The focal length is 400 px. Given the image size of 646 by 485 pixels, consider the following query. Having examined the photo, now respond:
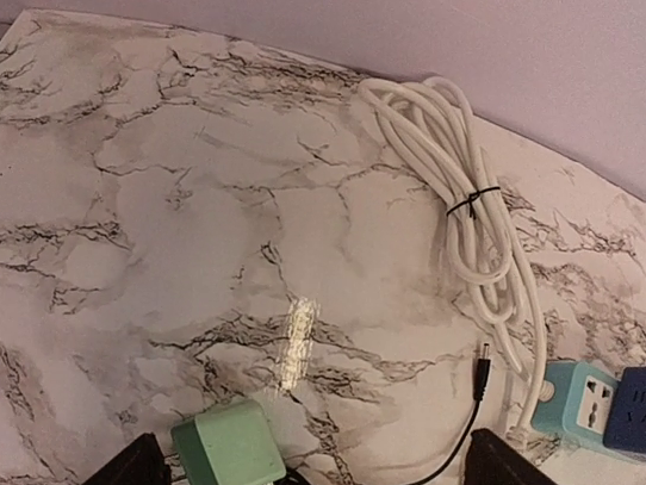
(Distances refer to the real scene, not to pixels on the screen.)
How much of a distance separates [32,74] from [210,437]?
0.262 meters

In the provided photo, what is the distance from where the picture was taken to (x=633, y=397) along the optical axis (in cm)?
19.9

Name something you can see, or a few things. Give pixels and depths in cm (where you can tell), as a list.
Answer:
- bundled white cable (459, 182)
- green plug (227, 448): 16.1 cm
- thin black lead (454, 454): 21.1 cm
- teal power strip (572, 397): 20.8 cm

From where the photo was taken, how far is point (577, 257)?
28.0 cm

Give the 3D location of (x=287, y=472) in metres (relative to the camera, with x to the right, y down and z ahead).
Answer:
(-0.017, 0.116, 0.181)

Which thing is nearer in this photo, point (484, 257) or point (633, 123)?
point (484, 257)

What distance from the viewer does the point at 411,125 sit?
0.749ft

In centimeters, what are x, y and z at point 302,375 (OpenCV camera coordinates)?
(-1.1, 7.1, 20.5)

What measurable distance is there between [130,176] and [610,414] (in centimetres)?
34.5

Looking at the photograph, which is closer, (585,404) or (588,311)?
(585,404)

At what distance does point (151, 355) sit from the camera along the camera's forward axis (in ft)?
0.621

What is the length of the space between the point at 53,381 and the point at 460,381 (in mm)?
233

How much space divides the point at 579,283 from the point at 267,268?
0.240 meters

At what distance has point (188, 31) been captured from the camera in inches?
9.98

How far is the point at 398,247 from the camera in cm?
24.1

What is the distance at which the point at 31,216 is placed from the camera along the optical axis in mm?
191

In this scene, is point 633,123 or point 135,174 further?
point 633,123

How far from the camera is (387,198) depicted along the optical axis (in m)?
0.249
